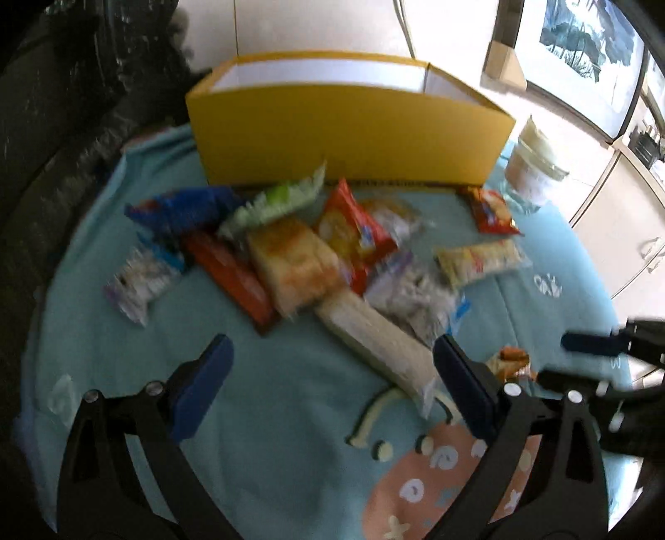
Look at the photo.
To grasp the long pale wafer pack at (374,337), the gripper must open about 1.2 inches.
